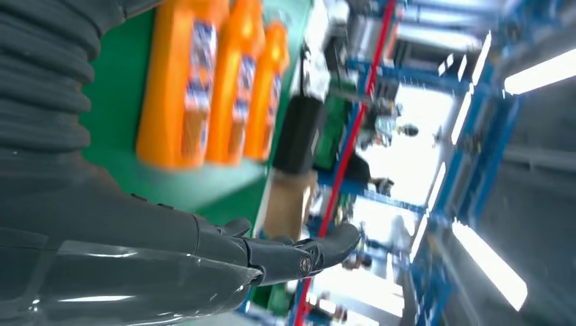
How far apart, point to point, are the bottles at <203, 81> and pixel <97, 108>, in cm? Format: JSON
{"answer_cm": 12.6}
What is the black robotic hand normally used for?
Gripping and handling objects
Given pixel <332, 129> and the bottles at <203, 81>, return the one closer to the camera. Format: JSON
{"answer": "bottles at <203, 81>"}
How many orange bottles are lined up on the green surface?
Three
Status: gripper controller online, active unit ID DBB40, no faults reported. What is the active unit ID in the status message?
DBB40
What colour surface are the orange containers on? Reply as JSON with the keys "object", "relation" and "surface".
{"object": "orange containers", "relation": "on", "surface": "green surface"}
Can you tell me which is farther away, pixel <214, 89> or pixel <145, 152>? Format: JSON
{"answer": "pixel <214, 89>"}
